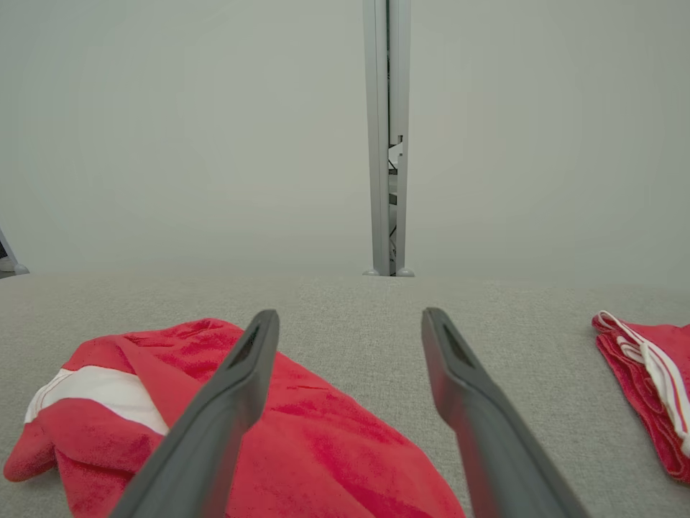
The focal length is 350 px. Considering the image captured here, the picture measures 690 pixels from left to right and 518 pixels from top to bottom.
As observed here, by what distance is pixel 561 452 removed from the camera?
200 mm

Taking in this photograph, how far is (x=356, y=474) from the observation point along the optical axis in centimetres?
15.3

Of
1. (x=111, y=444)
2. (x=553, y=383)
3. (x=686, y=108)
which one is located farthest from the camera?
(x=686, y=108)

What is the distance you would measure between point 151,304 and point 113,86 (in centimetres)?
54.2

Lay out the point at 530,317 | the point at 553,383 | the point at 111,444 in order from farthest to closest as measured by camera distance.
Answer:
the point at 530,317, the point at 553,383, the point at 111,444

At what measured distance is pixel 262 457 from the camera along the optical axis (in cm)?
15.0

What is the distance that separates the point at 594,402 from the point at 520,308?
132mm

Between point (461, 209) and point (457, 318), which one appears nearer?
point (457, 318)

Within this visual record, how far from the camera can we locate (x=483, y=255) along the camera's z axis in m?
0.711

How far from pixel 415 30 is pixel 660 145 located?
0.438 m

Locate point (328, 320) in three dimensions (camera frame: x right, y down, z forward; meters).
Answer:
(-0.017, 0.061, 0.343)

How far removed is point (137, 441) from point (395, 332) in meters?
0.214

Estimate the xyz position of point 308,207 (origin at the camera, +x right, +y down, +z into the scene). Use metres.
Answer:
(-0.074, -0.104, 0.732)

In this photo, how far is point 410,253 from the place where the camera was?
74.5cm

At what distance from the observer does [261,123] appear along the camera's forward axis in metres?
0.682

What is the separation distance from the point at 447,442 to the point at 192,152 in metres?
0.715

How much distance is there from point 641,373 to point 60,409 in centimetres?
37.1

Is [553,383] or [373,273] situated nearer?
[553,383]

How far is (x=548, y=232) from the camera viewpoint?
0.665 m

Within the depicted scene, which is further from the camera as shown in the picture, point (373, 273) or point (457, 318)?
point (373, 273)

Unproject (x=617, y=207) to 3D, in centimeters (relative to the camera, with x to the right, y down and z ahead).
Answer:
(47.8, -9.0, 62.1)

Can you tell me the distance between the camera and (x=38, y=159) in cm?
80.0

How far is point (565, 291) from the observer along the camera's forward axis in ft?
1.282
